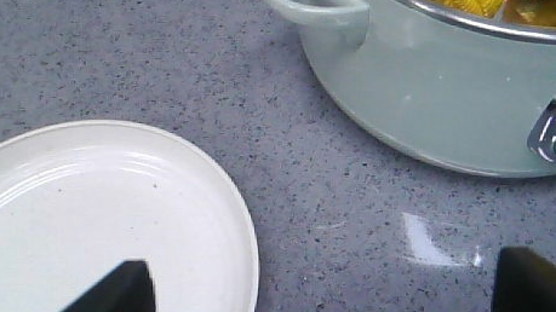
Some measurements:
would 4.8 inches of forward travel leave the gripper short of the white plate
True or false?
Answer:
True
how much do we shift the wrist sideways to center the fingers on the white plate
(Unit: inches) Digits only. Use signs: + is left.
Answer:
5.6
How far is the pale green electric pot from the end effector fingertips? (Unit: inches) Digits only.
Answer:
7.1
